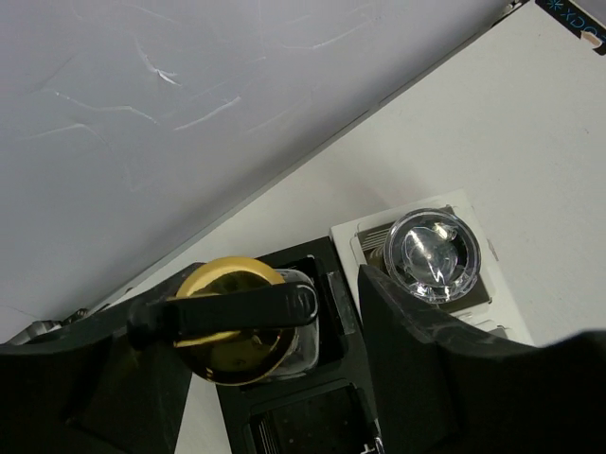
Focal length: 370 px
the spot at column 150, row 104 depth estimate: 25 centimetres
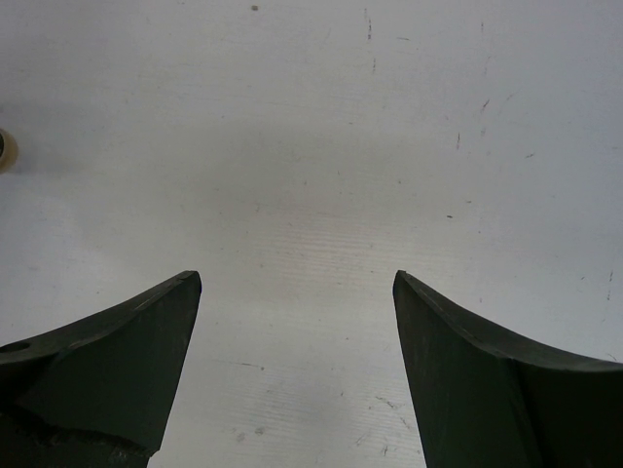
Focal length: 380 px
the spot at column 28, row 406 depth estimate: 6 centimetres
